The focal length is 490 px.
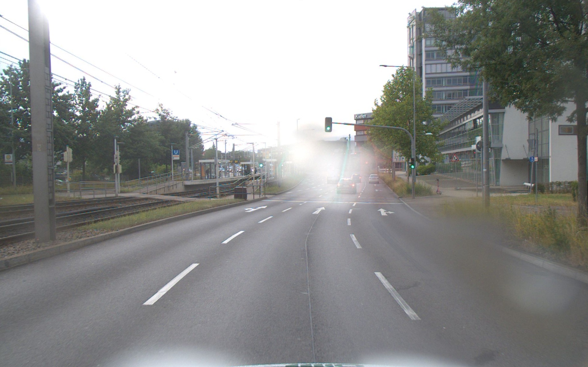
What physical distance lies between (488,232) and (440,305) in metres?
7.51

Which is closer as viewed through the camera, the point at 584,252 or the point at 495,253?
the point at 584,252

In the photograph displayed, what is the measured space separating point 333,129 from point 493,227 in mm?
24403

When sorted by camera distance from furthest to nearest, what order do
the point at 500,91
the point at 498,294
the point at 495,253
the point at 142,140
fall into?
the point at 142,140
the point at 500,91
the point at 495,253
the point at 498,294

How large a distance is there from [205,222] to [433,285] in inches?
448

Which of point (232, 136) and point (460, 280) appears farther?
point (232, 136)

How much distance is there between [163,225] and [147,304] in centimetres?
1048

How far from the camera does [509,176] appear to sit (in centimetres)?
5304

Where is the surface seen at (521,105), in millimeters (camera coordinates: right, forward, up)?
(4846, 10757, 1549)

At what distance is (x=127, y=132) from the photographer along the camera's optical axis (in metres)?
63.0

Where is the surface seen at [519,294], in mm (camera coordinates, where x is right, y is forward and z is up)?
(3103, 6960, -1539)

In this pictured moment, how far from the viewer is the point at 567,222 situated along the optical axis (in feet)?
36.5

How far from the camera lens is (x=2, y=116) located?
1627 inches

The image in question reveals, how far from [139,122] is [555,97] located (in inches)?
2841

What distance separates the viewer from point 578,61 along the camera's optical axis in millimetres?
9310

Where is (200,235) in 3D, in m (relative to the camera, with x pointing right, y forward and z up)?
(-2.74, 13.83, -1.45)

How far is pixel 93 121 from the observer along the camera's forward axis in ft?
216

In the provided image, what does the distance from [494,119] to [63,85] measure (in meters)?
50.2

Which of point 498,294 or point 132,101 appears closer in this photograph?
point 498,294

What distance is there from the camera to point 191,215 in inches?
779

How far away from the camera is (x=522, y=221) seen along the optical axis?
37.0ft

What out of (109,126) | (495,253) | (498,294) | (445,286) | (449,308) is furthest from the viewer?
(109,126)

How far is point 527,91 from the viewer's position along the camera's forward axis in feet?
34.0
